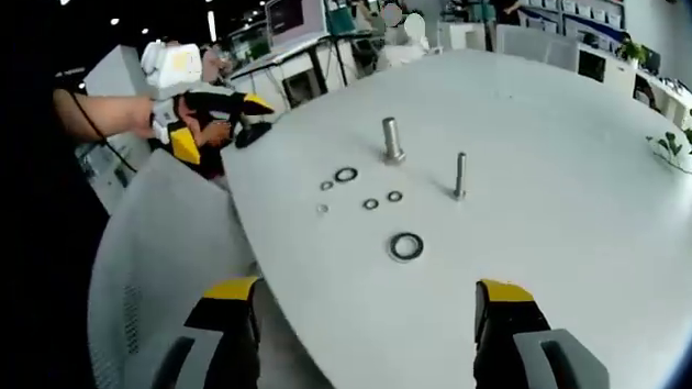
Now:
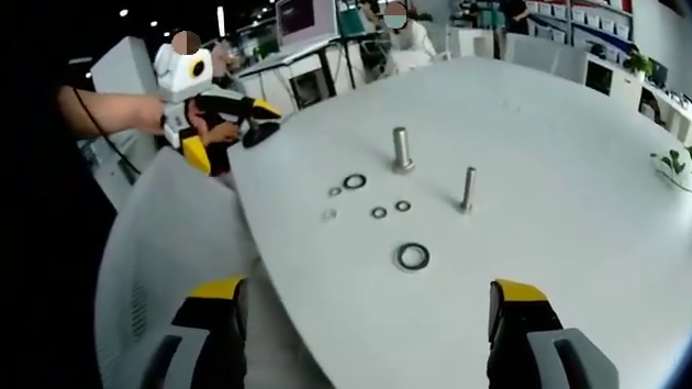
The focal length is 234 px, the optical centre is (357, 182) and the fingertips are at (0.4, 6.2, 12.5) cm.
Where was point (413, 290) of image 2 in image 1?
[407, 281]
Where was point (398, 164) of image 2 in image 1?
[389, 155]
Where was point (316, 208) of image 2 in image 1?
[309, 203]
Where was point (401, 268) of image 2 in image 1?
[395, 259]
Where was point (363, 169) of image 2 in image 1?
[354, 162]
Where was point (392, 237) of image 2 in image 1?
[385, 228]
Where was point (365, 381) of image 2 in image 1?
[362, 378]
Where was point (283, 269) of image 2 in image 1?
[278, 266]
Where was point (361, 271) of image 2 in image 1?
[355, 264]
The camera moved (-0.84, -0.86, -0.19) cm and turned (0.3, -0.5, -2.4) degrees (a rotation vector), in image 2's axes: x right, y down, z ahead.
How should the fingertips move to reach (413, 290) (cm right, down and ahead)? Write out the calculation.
Match in image 1: (407, 281)
Lens distortion: small
With the camera's turn undone = (407, 281) rotated by (-0.3, 0.5, 2.4) degrees = (405, 285)
Parallax in x = 405 - 413 = -8 px, too small to triangulate
Depth ≈ 19.6 cm
Right of the camera ≈ 5.2 cm
Down from the camera ≈ 10.0 cm
Offset = (right, down, depth) - fingertips = (5.2, 10.0, 19.6) - (0.4, 6.2, 12.5) = (4.8, 3.8, 7.1) cm
Between the fingers? no
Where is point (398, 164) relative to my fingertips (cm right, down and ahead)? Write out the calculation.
Match in image 1: (389, 155)
Lens distortion: small
With the camera's turn undone = (389, 155) rotated by (-0.3, 0.5, 2.4) degrees = (392, 158)
Parallax in x = 392 - 398 = -6 px, too small to triangulate
Depth ≈ 32.9 cm
Right of the camera = (x - centre x) × depth / focal length = (398 - 357) × 32.9 / 234 = 5.8 cm
Down from the camera = (y - centre y) × depth / focal length = (164 - 182) × 32.9 / 234 = -2.5 cm
Offset = (right, down, depth) - fingertips = (5.8, -2.5, 32.9) - (0.4, 6.2, 12.5) = (5.4, -8.7, 20.4) cm
Between the fingers? no
